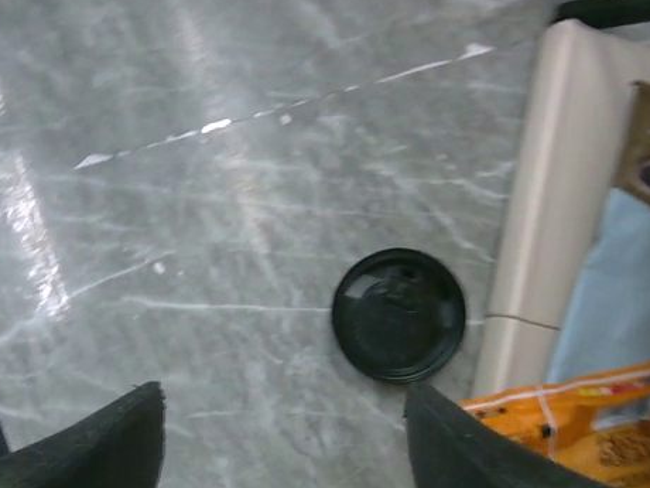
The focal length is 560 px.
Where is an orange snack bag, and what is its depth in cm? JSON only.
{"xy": [606, 423], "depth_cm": 35.6}
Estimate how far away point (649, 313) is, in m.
0.393
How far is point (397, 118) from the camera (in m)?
0.421
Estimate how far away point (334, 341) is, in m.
0.408
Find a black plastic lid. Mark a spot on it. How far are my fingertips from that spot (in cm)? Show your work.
Where the fingertips would meet: at (284, 397), depth ≈ 14.9 cm
Black plastic lid: at (399, 309), depth ≈ 39.0 cm
Ahead = object depth − fingertip depth = 39.0 − 14.9 = 24.1 cm
Right of the fingertips ≈ 7.2 cm
Down from the fingertips ≈ -3.2 cm
Distance = √(ahead² + right² + down²) = √(24.1² + 7.2² + (-3.2)²) = 25.4 cm
